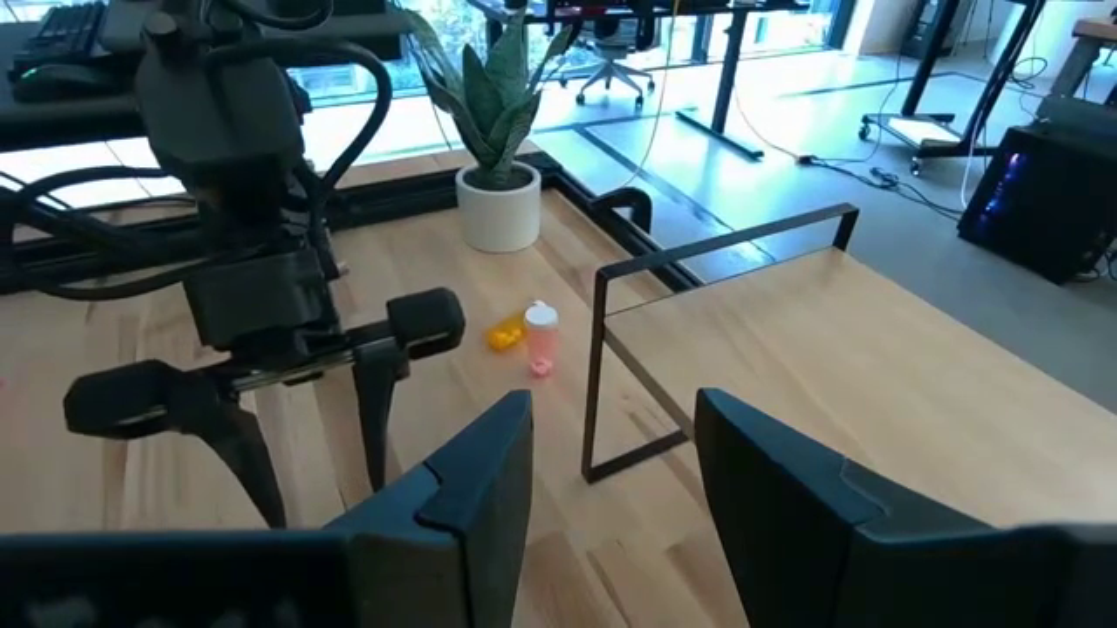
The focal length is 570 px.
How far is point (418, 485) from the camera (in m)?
0.068
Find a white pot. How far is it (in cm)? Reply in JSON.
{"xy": [498, 211], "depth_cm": 63.0}
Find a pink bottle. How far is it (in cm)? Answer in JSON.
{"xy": [541, 316], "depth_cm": 46.7}
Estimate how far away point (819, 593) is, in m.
0.065
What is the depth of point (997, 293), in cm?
218.8
